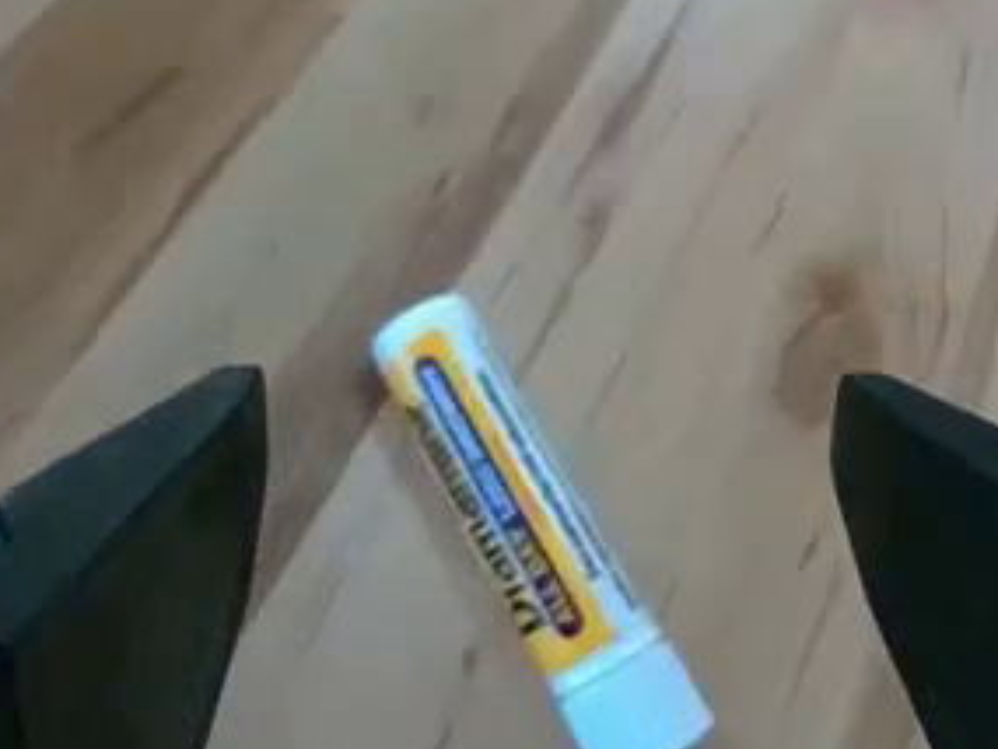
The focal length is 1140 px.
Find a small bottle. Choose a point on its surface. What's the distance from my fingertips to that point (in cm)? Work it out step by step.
Where the fingertips would meet: pixel (574, 427), depth: about 11.0 cm
Small bottle: pixel (639, 715), depth: about 16.3 cm
Ahead = object depth - fingertip depth = 16.3 - 11.0 = 5.3 cm
Right of the fingertips: about 1.4 cm
Down from the fingertips: about 5.1 cm
Straight-line distance = sqrt(ahead^2 + right^2 + down^2) = sqrt(5.3^2 + 1.4^2 + 5.1^2) = 7.5 cm
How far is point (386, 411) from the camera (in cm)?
18.3
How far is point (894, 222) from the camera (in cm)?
22.4
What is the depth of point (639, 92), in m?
0.224
